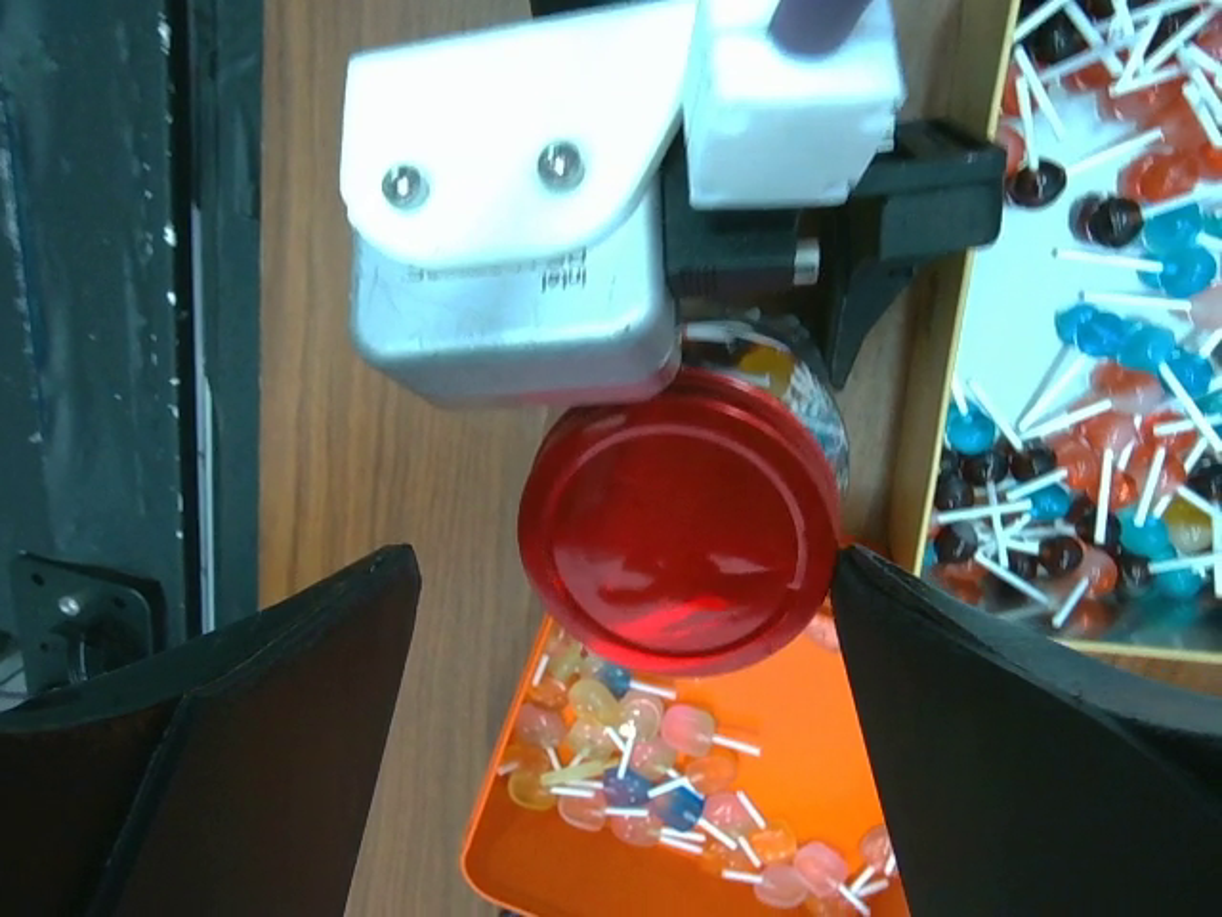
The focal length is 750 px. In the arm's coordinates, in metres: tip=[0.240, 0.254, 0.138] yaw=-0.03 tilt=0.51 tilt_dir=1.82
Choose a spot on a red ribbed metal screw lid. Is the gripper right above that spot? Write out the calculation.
Red ribbed metal screw lid: at (684, 520)
Going straight down, the gripper lands at: (619, 560)
Offset right in the picture ~ 0.013 m
Offset up in the picture ~ 0.013 m
Picture right, in the arm's axes = (cos(yaw), sin(yaw)) = (cos(-0.03), sin(-0.03)) = (1.000, -0.030)
Picture up, in the arm's axes = (-sin(yaw), cos(yaw)) = (0.030, 1.000)
Move = offset right * picture right + offset up * picture up = 0.013 * (1.000, -0.030) + 0.013 * (0.030, 1.000) = (0.013, 0.013) m
New position = tip + move = (0.240, 0.254) + (0.013, 0.013) = (0.253, 0.267) m
Length of the move = sqrt(0.013**2 + 0.013**2) = 0.018 m
Lined up (within 0.02 m)? 0.018 < 0.02, so yes
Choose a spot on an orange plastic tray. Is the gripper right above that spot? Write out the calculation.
Orange plastic tray: at (556, 872)
Going straight down, the gripper lands at: (619, 560)
Offset right in the picture ~ -0.043 m
Offset up in the picture ~ -0.209 m
Picture right, in the arm's axes = (cos(yaw), sin(yaw)) = (cos(-0.03), sin(-0.03)) = (1.000, -0.030)
Picture up, in the arm's axes = (-sin(yaw), cos(yaw)) = (0.030, 1.000)
Move = offset right * picture right + offset up * picture up = -0.043 * (1.000, -0.030) + (-0.209) * (0.030, 1.000) = (-0.049, -0.208) m
New position = tip + move = (0.240, 0.254) + (-0.049, -0.208) = (0.191, 0.046) m
Length of the move = sqrt((-0.049)**2 + (-0.208)**2) = 0.214 m
Lined up (within 0.02 m)? 0.214 >= 0.02, so no
